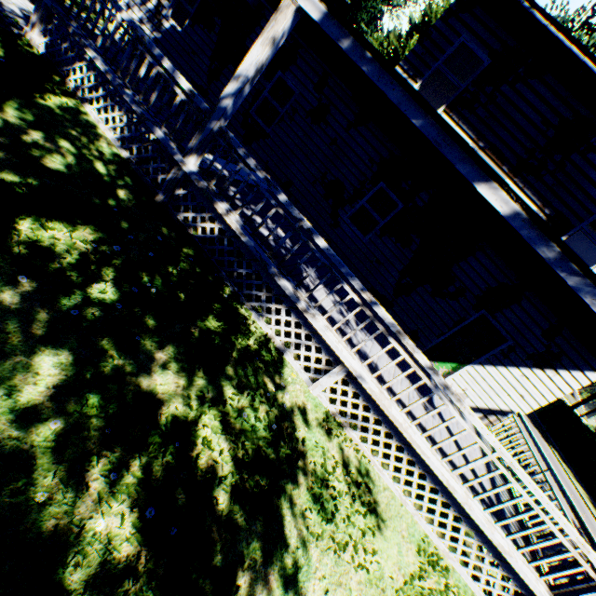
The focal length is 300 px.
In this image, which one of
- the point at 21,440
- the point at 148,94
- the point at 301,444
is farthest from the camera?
the point at 148,94

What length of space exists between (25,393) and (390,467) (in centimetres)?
555

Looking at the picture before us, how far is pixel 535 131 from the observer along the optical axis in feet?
25.2

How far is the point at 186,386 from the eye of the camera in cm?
387

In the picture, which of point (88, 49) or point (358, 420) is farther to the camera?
point (88, 49)

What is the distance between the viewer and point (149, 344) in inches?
153

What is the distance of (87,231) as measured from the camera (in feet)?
14.3

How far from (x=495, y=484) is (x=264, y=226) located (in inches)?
308

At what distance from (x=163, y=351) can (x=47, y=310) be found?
4.33 feet

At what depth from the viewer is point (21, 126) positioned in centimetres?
483

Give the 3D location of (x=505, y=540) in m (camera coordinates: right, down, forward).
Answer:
(3.45, 4.04, 4.96)

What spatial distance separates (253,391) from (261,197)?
5479mm

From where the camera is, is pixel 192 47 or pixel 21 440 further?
pixel 192 47

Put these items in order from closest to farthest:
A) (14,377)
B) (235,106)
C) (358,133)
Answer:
1. (14,377)
2. (235,106)
3. (358,133)

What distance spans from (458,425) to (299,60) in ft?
38.3

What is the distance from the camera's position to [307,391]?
224 inches

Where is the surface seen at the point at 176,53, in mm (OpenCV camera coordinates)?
(-4473, -8998, 10969)

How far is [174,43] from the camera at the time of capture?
10.9 metres

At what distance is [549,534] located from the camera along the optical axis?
716cm

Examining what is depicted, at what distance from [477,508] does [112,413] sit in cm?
582

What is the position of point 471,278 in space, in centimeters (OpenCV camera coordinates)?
(513, -56, 880)

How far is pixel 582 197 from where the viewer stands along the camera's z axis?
757cm

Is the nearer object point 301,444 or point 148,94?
point 301,444
